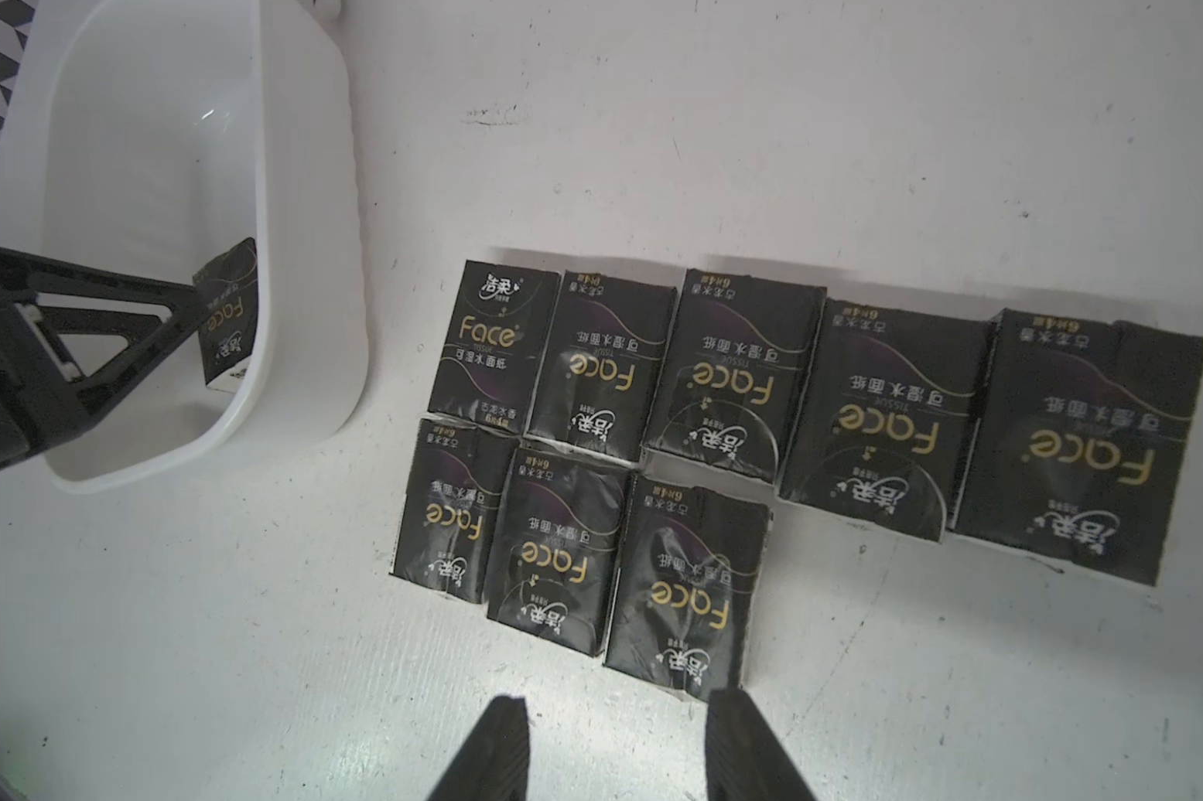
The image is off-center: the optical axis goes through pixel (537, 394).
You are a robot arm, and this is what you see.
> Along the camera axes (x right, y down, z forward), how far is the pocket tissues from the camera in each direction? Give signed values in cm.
5.1, -0.9, 16.8
